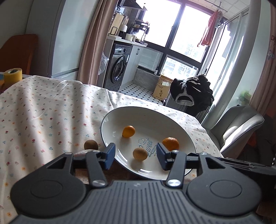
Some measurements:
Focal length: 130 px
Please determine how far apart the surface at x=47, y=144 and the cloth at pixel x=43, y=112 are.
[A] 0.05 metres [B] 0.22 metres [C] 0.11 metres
C
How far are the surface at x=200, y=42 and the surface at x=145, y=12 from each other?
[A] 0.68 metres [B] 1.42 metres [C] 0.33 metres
B
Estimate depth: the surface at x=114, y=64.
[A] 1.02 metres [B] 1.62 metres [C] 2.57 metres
B
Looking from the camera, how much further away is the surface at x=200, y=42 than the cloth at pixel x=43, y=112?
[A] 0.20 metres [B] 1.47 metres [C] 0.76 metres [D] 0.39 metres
B
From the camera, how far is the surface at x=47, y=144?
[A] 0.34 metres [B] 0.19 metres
B
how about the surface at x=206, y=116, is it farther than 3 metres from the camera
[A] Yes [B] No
B
